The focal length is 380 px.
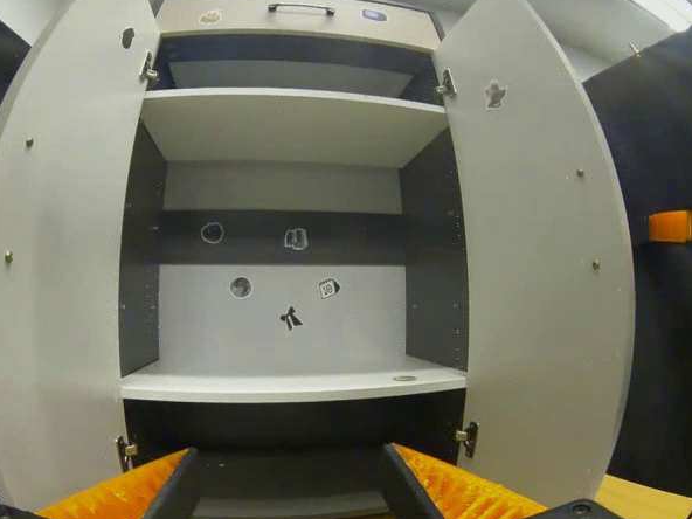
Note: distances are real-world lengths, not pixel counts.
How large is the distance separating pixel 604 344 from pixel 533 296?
0.110 meters

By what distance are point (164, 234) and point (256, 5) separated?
0.503m

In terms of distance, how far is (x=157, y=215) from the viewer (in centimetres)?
58.5

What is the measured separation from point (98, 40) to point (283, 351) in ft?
2.021

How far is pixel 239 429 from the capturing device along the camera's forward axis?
0.590m

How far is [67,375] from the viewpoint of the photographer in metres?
0.227

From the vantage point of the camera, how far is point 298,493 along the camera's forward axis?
430 millimetres

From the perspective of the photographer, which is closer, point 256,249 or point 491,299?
point 491,299

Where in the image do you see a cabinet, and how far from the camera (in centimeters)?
[293, 247], 68.5 centimeters

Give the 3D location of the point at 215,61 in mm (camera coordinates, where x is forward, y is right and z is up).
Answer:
(541, -210, 400)

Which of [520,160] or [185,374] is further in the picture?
[185,374]

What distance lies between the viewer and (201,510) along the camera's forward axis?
1.148 feet

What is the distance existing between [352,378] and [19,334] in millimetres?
420

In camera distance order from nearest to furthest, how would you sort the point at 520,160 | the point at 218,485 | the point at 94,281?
the point at 94,281, the point at 520,160, the point at 218,485

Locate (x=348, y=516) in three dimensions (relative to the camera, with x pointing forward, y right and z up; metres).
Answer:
(0.385, 0.019, -0.381)

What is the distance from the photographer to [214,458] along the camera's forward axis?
519mm

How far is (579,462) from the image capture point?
24.4cm

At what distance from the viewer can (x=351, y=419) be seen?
25.64 inches
